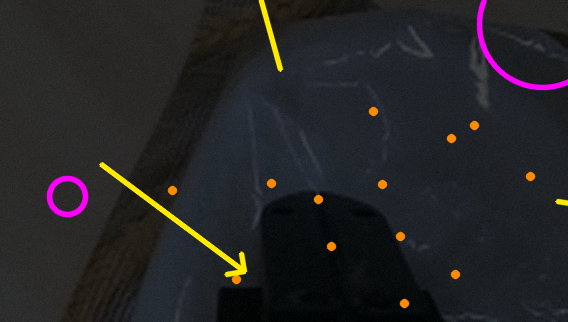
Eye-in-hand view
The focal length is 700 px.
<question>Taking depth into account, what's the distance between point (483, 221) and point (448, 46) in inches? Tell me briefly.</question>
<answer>About 1.2 in apart.</answer>
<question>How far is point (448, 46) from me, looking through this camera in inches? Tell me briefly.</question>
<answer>Roughly 4.9 in.</answer>
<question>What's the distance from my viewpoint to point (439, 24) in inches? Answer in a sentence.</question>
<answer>Its depth is about 5.0 in.</answer>
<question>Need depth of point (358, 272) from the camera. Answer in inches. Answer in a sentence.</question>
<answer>It's about 3.3 in away.</answer>
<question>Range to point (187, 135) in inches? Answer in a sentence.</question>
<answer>Its depth is about 5.5 in.</answer>
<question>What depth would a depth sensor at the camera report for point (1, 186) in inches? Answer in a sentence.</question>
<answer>It's 5.5 in away.</answer>
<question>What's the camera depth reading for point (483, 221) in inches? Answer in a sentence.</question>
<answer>Point (483, 221) sits about 4.9 in away.</answer>
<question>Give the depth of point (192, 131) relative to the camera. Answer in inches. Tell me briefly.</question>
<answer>Looks like 5.5 in.</answer>
